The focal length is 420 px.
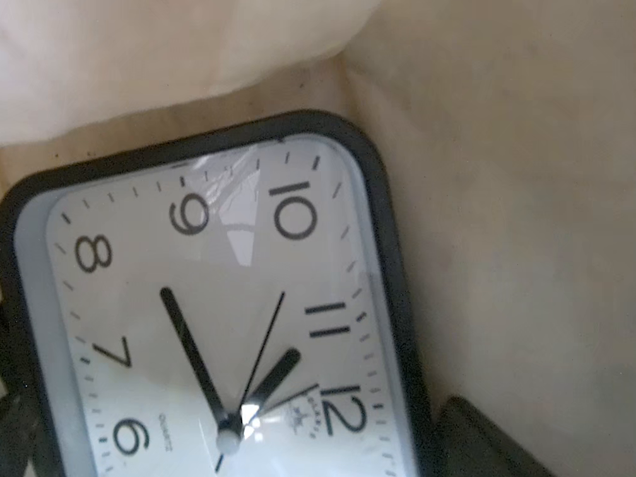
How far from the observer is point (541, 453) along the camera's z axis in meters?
0.13

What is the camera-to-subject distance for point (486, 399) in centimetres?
13.3

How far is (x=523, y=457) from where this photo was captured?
87mm

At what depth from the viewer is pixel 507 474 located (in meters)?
0.09

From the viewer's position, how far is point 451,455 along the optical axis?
0.342 feet

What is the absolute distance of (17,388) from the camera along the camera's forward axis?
132mm

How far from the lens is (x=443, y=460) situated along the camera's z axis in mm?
109
